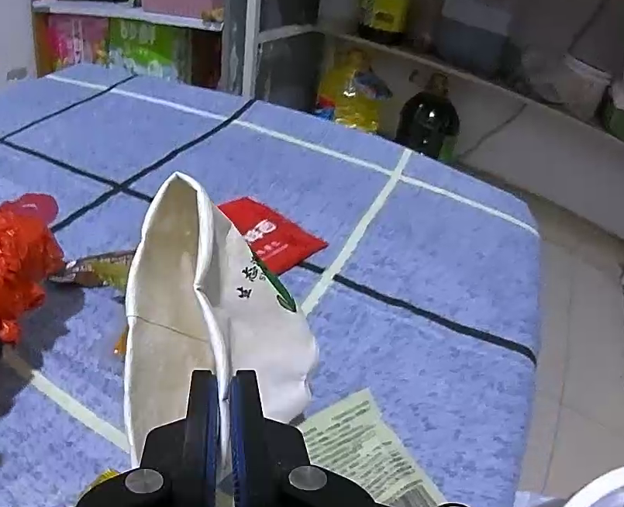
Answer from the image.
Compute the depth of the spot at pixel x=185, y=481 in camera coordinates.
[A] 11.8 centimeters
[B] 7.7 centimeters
B
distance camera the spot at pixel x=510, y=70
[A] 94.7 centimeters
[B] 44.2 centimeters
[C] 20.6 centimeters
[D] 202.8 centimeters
A
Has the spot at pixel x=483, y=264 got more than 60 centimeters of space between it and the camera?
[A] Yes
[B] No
B
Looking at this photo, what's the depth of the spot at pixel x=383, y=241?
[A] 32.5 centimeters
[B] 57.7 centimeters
A
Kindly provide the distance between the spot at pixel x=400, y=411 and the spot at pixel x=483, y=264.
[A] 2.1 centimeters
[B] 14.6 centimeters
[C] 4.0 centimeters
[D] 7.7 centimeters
B
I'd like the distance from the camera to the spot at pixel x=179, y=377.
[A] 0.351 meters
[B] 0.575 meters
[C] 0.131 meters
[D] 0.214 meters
C
